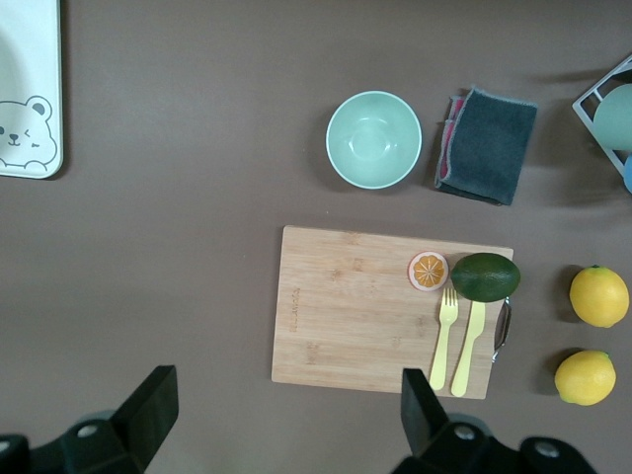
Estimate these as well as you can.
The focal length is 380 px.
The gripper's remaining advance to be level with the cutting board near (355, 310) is 38.3 centimeters.
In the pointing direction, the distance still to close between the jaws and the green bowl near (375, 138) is 36.9 centimeters.
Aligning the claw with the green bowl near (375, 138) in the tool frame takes 9.1 centimeters right and 15.2 centimeters up.
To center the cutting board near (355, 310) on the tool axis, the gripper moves 6.9 centimeters right and 9.0 centimeters down.
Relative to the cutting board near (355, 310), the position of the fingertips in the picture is lower.
